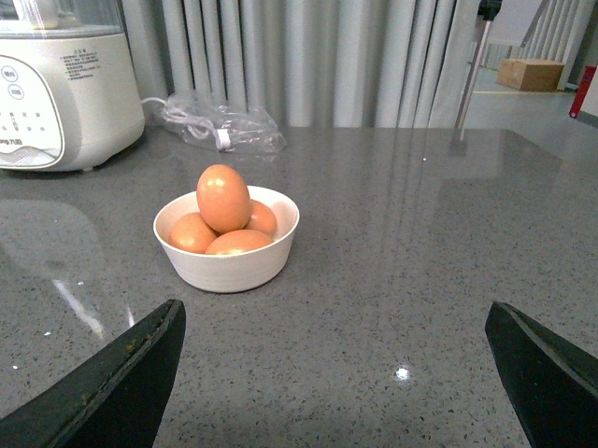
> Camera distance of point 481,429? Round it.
8 inches.
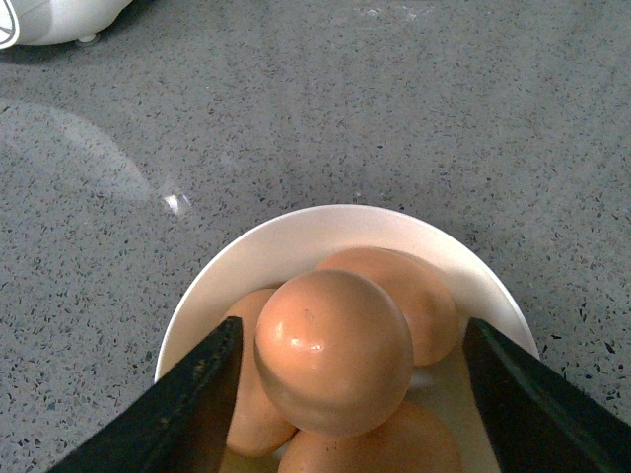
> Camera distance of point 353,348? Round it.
3 inches.
